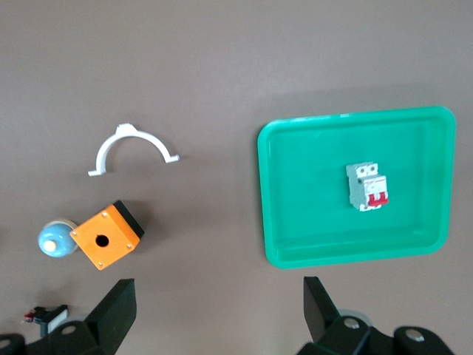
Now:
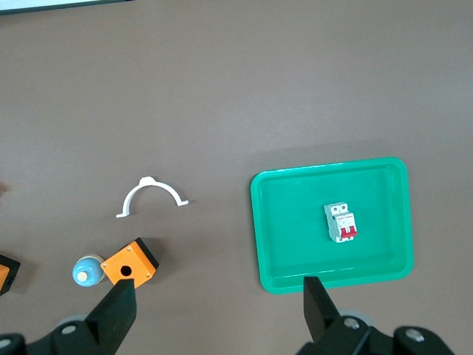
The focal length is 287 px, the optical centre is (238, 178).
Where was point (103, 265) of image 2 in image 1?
[72, 233]
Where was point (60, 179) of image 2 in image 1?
[13, 125]
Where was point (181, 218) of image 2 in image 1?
[170, 177]
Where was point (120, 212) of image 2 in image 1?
[94, 169]
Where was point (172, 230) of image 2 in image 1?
[159, 192]
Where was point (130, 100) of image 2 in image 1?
[100, 19]
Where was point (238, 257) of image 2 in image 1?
[239, 225]
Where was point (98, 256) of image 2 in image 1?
[70, 221]
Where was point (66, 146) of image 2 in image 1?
[18, 81]
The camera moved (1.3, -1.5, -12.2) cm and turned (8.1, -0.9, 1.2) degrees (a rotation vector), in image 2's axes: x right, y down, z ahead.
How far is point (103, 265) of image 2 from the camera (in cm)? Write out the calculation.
In image 1: (72, 233)
Lens distortion: small
Corrected for the turn = (72, 233) rotated by (-8.1, 0.9, -1.2) degrees = (73, 279)
Parallax in x = 73 - 103 = -30 px
Pixels from centre = 73 - 238 = -165 px
Depth = (focal length · move right - pixels from centre · move ahead) / parallax = (287 · 1.3 - (-165) · (-12.2)) / (-30) = (373.1 - 2013) / (-30) = -1639.9 / (-30) = 54.7 cm
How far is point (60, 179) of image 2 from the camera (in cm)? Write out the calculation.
In image 1: (13, 125)
Lens distortion: small
Corrected for the turn = (13, 125) rotated by (-8.1, 0.9, -1.2) degrees = (23, 171)
Parallax in x = 23 - 60 = -37 px
Pixels from centre = 23 - 238 = -215 px
Depth = (focal length · move right - pixels from centre · move ahead) / parallax = (287 · 1.3 - (-215) · (-12.2)) / (-37) = (373.1 - 2623) / (-37) = -2249.9 / (-37) = 60.8 cm
